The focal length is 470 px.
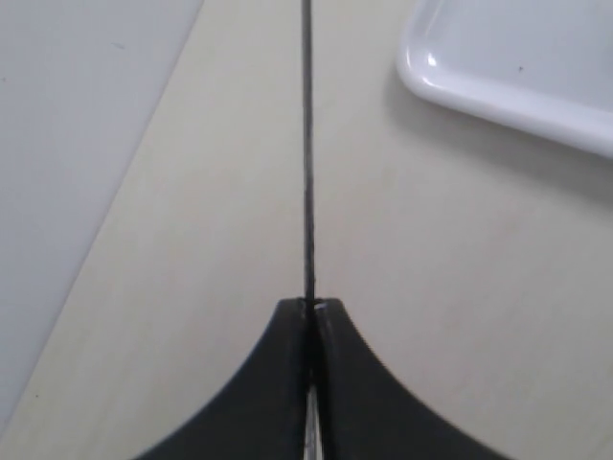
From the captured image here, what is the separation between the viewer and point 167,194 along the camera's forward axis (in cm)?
33.8

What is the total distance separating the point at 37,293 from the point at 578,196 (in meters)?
0.372

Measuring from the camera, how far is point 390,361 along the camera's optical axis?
21.4 cm

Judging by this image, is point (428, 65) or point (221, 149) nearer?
point (428, 65)

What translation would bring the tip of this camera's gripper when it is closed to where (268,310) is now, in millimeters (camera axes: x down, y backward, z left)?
(25, -141, 22)

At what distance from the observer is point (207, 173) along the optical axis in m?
0.318

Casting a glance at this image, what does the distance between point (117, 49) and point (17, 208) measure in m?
0.133

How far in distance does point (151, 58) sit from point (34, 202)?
0.136m

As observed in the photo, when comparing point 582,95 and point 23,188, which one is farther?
point 23,188

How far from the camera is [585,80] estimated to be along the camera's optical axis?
0.194 m

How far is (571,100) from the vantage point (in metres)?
0.195

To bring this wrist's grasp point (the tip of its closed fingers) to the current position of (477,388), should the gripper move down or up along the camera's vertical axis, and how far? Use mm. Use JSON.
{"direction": "down", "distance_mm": 40}

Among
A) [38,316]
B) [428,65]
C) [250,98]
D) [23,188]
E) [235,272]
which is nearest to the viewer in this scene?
[428,65]

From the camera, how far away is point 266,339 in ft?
0.308

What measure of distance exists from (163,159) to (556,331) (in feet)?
0.905

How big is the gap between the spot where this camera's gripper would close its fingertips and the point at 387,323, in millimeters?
108

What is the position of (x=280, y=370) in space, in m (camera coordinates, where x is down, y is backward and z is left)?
(0.028, -0.083, 0.004)

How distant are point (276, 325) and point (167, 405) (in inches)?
8.80

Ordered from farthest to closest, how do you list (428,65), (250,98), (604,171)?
1. (250,98)
2. (428,65)
3. (604,171)

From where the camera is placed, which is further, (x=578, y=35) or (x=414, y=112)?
(x=414, y=112)

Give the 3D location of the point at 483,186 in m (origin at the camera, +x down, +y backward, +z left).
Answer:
(-0.010, -0.209, -0.079)

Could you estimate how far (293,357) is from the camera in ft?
0.286

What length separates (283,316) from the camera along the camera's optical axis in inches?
4.09

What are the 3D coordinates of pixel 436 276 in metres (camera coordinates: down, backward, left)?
(0.030, -0.212, -0.059)

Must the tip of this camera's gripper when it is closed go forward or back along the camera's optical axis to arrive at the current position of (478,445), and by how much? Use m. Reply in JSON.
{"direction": "back", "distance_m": 0.058}

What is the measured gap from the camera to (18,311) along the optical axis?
367mm

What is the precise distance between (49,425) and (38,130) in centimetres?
21.4
